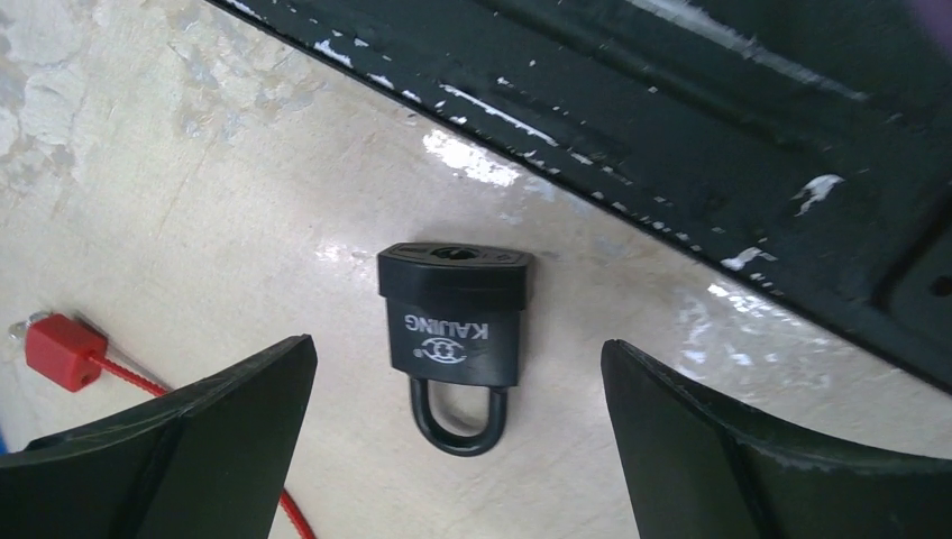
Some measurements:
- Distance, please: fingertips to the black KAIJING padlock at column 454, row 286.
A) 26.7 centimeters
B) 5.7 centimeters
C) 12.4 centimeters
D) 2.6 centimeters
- D
